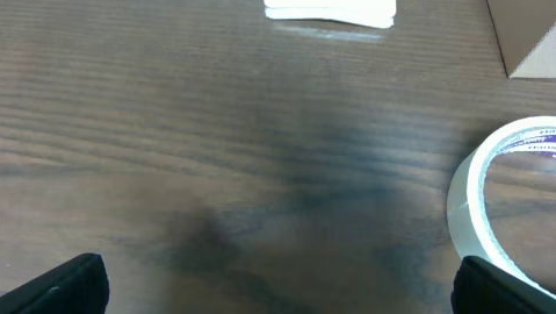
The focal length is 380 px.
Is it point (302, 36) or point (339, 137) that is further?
point (302, 36)

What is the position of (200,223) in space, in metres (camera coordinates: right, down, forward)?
(-0.037, 0.032, 0.183)

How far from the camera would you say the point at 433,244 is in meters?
0.18

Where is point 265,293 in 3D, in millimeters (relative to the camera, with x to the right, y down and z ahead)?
(-6, 61, 170)

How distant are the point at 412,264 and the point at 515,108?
0.11 meters

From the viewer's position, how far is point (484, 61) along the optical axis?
8.55 inches

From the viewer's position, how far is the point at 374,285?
0.17 metres

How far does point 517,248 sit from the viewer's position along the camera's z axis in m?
0.17

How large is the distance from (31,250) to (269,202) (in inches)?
4.55

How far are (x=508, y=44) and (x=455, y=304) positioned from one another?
17.4cm

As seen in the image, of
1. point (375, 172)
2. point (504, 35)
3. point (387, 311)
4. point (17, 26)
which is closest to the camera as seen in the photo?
point (387, 311)

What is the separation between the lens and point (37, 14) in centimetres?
24.0

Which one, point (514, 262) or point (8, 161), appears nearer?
point (514, 262)

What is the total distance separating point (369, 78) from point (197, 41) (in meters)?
0.11

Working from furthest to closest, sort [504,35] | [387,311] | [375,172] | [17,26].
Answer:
[17,26] → [504,35] → [375,172] → [387,311]

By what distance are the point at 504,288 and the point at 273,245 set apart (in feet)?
0.37

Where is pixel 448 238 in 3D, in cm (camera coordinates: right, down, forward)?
(8.0, 3.8, 17.8)

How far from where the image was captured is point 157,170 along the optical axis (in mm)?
195

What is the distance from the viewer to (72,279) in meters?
0.08

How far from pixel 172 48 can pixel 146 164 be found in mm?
76

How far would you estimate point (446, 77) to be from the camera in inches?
8.40

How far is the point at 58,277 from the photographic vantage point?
7.9cm
